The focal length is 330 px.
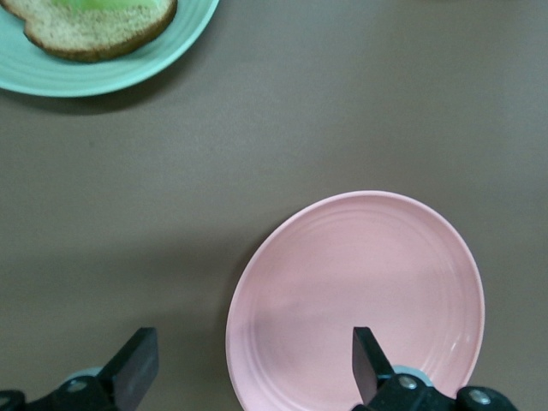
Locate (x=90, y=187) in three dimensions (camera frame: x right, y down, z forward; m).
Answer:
(-0.122, -0.014, 0.216)

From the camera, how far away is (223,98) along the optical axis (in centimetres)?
23.1

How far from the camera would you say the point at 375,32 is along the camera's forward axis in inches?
9.88

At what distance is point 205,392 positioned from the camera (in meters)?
0.238

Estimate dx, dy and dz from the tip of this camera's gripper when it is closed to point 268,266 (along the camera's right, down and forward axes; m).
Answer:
(0.005, -0.022, 0.068)

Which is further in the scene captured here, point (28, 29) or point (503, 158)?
point (503, 158)

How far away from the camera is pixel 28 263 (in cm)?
21.1

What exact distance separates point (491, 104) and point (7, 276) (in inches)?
14.96

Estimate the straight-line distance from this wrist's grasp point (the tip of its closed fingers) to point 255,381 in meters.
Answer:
0.087

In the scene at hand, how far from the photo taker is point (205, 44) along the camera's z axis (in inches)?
8.93

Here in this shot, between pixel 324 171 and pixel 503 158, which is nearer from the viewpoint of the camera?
pixel 324 171

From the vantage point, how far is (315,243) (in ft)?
0.808

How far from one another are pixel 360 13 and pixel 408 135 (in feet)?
0.326

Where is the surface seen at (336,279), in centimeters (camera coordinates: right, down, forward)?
(4.6, 5.4, 25.2)

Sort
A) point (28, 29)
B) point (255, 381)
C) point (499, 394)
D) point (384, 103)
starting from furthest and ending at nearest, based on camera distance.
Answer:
point (384, 103)
point (255, 381)
point (28, 29)
point (499, 394)

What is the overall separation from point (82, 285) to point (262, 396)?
0.144m

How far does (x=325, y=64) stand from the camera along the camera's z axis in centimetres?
24.4

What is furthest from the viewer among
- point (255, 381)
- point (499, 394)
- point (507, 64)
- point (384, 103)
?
point (507, 64)

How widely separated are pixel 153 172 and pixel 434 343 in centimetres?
25.6

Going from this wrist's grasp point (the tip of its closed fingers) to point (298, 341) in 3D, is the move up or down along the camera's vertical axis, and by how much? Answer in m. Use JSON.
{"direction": "down", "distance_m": 0.037}

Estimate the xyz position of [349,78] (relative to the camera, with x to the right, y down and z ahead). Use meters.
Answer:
(0.055, -0.098, 0.249)

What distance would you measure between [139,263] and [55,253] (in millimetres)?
53

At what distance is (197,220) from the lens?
0.231m

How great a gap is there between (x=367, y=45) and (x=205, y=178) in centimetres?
15.8

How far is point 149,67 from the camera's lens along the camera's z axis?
0.203 metres

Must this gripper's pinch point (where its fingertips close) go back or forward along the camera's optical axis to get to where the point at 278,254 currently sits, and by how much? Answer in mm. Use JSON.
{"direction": "forward", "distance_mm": 71}

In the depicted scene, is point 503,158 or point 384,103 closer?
point 384,103
